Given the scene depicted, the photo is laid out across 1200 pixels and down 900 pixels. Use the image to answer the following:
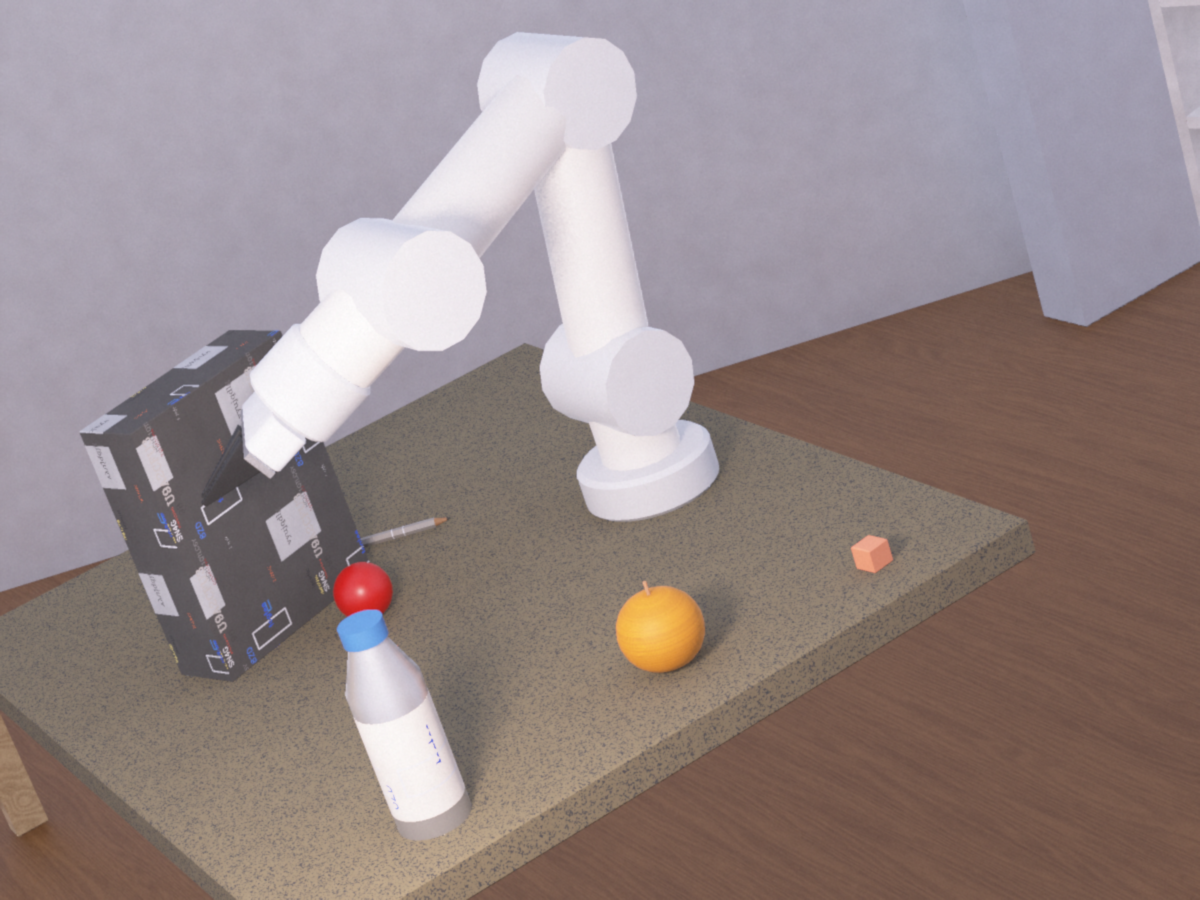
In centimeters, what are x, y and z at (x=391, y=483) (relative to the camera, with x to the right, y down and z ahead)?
(-17.8, 2.9, 231.2)

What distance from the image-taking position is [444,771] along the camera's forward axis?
1.750m

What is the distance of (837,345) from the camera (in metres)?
4.490

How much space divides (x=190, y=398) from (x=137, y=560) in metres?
0.135

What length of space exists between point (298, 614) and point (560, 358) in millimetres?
284

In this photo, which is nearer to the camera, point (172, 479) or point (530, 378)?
point (172, 479)

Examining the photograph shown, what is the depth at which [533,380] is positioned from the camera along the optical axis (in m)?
2.426

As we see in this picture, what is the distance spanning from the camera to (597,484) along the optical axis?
6.879 ft

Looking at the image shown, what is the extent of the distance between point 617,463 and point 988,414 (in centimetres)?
205.7

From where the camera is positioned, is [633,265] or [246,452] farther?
[633,265]

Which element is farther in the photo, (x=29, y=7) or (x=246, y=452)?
(x=29, y=7)

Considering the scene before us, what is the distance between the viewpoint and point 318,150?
4365mm

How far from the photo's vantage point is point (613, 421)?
6.742ft

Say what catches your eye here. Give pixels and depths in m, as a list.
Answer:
- cube (872, 554): 1.895 m
- box (235, 545): 2.052 m

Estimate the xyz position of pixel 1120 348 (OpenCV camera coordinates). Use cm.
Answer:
(79.6, -15.5, 414.6)

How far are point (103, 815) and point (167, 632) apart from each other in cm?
178.1

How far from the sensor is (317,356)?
1853 millimetres

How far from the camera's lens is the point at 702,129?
14.412ft
